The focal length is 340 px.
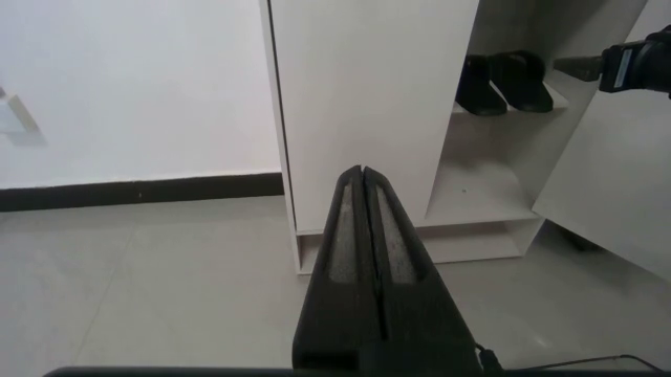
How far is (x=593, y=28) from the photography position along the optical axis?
444 mm

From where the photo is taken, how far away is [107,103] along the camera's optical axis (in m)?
0.608

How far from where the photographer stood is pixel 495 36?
59.7 cm

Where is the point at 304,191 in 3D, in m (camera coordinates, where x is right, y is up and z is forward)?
(-0.042, 0.001, 0.484)

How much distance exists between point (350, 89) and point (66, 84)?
0.521 metres

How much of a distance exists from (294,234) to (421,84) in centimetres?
29.2

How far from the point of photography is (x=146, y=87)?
598 millimetres

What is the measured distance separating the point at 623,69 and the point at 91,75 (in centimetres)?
72.6

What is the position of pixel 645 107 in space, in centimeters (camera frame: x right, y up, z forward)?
(37.8, 10.2, 41.0)

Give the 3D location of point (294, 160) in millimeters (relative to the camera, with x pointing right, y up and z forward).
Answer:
(-53, 41, 447)

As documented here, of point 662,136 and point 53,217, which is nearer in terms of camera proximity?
point 662,136

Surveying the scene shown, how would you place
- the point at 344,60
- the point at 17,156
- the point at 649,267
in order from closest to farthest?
the point at 344,60, the point at 649,267, the point at 17,156

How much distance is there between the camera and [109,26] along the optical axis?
0.535 m

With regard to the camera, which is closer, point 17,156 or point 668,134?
point 668,134

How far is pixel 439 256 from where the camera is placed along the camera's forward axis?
653 mm

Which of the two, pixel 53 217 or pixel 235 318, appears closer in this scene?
pixel 235 318

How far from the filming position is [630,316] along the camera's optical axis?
0.583 metres

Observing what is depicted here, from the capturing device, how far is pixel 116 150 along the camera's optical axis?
668mm

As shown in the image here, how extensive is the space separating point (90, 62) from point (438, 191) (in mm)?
635

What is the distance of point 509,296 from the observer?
1.998 feet

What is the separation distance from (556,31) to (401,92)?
1.019 ft

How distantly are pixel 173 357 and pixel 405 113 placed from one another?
1.653ft

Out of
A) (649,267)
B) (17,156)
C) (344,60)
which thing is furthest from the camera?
(17,156)
